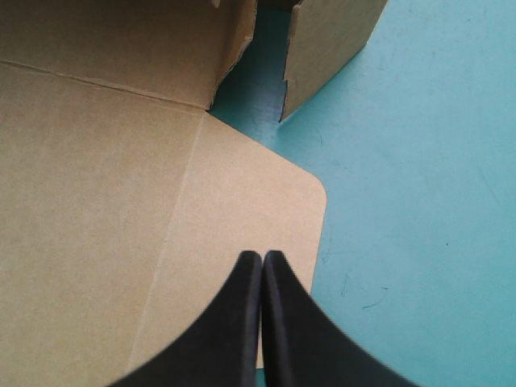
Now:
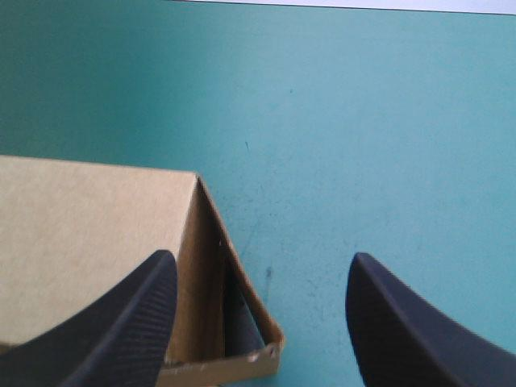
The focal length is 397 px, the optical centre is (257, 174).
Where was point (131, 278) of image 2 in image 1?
on the gripper
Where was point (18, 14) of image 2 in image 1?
out of view
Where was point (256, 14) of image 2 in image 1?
out of view
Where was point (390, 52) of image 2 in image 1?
out of view
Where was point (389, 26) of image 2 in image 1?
out of view
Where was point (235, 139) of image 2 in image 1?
out of view
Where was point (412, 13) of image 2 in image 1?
out of view
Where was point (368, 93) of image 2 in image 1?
out of view
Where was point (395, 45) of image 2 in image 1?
out of view
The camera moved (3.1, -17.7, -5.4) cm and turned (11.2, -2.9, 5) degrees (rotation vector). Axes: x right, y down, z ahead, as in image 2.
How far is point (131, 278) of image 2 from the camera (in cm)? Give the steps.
Same point in image 1: it moves with the camera, so can't triangulate
Depth ≈ 9.8 cm
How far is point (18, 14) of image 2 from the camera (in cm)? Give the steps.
Same point in image 1: out of view, so can't triangulate
Depth ≈ 55.4 cm
